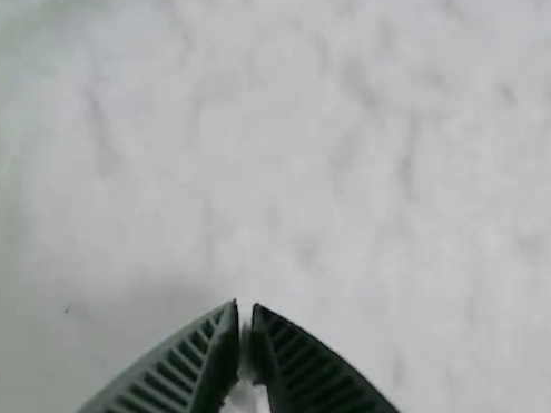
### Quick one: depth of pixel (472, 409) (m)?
0.132m.

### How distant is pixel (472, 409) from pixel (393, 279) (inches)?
1.5in.

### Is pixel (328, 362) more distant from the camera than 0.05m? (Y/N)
Y.

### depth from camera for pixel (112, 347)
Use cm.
13.6cm.

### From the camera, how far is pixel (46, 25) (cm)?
15.7cm.

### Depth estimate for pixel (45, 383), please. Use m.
0.134m.

